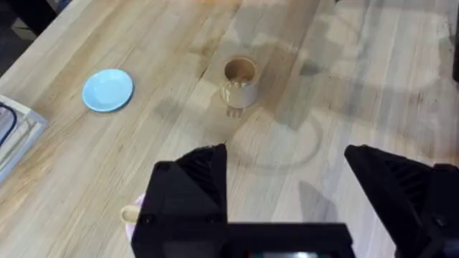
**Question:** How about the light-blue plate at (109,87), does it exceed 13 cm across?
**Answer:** no

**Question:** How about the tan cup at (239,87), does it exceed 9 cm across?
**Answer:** no

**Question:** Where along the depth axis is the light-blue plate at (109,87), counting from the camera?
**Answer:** around 42 cm

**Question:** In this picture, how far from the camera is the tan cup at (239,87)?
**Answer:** around 35 cm

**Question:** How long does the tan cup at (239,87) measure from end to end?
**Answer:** around 8 cm

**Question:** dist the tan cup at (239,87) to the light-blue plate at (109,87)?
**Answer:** around 22 cm

